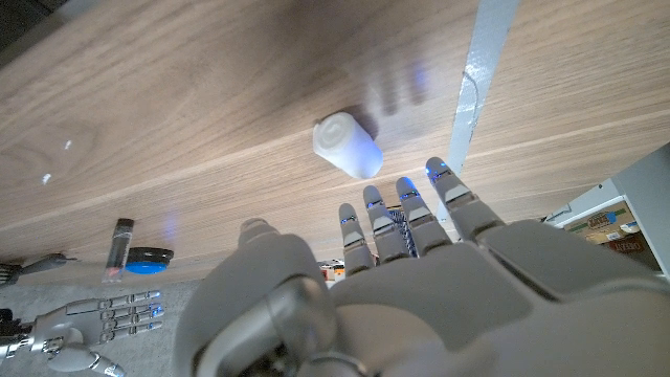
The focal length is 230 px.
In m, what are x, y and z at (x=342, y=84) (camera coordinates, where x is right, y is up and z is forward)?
(0.004, 0.069, 0.150)

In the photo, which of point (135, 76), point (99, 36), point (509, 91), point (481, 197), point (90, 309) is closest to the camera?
point (99, 36)

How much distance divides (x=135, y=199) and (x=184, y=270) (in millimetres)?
577

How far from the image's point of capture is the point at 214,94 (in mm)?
150

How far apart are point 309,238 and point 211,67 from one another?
392 mm

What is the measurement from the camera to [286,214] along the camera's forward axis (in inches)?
14.04

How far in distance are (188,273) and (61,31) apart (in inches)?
33.85

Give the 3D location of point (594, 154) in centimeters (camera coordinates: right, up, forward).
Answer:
(29.1, 4.7, 26.2)

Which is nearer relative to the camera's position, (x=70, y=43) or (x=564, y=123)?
(x=70, y=43)

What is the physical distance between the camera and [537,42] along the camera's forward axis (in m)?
0.134

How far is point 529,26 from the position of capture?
4.94 inches

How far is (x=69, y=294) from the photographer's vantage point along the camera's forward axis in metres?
0.883

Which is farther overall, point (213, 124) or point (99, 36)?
point (213, 124)

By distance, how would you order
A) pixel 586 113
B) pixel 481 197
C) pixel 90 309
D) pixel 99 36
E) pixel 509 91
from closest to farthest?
pixel 99 36
pixel 509 91
pixel 586 113
pixel 481 197
pixel 90 309

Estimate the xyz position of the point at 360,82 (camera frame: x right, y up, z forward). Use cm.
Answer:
(1.6, 7.0, 15.0)

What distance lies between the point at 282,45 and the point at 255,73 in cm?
2.4

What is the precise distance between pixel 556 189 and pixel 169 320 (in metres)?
1.516

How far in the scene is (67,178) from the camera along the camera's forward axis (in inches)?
8.77

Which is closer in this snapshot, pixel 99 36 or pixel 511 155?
pixel 99 36

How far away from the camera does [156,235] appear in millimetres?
398

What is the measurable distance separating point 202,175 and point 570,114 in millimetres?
337

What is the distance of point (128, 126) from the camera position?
16.9 centimetres

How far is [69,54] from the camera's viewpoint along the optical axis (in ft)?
0.399
